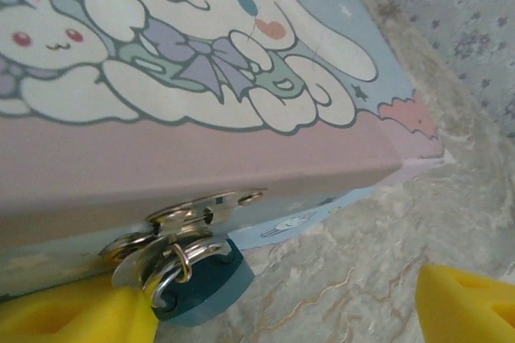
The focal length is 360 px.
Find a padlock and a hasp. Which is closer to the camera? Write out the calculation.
Padlock: at (208, 285), depth ≈ 7.7 cm
Hasp: at (195, 208), depth ≈ 5.6 cm
Compare the depths: 5.6 < 7.7
Answer: hasp
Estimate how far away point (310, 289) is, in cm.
14.8
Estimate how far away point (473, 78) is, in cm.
54.0
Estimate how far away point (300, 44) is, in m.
0.083
